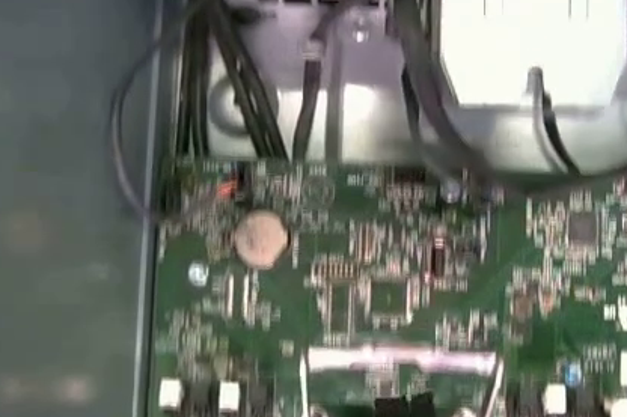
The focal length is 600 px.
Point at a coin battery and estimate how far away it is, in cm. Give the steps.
Location: (263, 240)
Endpoints: (240, 259), (281, 217)
Apparent span = √((281 − 240)² + (259 − 217)²) = 59 px
Actual span ≈ 2.2 cm
Distance = focal length × actual span / apparent span = 600 × 2.2 / 59 = 22.4 cm
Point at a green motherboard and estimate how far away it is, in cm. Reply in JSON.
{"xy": [391, 264], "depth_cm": 22.8}
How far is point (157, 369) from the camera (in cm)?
22.2
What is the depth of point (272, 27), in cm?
24.9
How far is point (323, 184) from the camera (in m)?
0.229
